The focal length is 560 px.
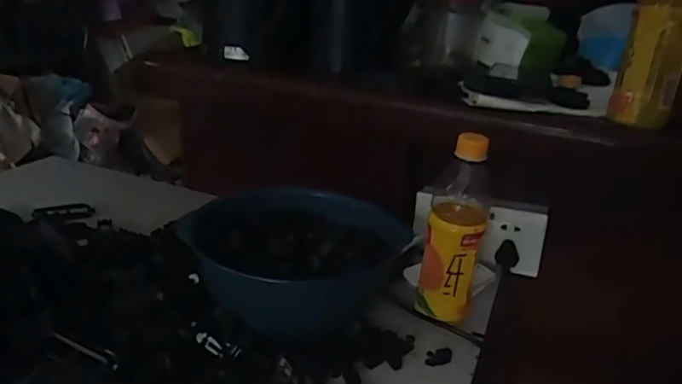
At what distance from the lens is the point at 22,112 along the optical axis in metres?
2.062

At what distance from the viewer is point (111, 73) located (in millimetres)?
2646

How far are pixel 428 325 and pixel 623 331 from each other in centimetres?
34.1

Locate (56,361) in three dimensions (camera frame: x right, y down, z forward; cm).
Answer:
(-22.2, 13.2, 43.4)

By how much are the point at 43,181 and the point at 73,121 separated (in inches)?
59.84

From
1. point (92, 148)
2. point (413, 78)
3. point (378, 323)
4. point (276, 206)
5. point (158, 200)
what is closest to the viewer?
point (378, 323)

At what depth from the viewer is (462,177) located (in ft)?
1.877

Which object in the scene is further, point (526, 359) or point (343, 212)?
point (526, 359)

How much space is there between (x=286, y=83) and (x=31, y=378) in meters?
0.483

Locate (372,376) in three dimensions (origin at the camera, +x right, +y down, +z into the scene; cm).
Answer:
(2.9, 17.2, 51.9)

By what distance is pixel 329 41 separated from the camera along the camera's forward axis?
750 millimetres

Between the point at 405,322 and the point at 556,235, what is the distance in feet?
0.859

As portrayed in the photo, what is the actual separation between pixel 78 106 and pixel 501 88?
6.569 ft

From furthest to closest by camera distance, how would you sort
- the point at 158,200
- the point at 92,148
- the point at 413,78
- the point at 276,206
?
1. the point at 92,148
2. the point at 158,200
3. the point at 413,78
4. the point at 276,206

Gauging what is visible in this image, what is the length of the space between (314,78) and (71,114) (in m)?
1.724

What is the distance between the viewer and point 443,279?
0.587 metres

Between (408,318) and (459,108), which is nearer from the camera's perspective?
(408,318)

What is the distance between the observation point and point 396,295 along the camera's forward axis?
655 mm

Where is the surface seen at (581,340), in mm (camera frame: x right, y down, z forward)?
(342, 210, 789)

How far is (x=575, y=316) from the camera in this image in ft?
2.553

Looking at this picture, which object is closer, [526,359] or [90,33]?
[526,359]

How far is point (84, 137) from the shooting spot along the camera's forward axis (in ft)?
7.430

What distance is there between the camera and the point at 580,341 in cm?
79.2
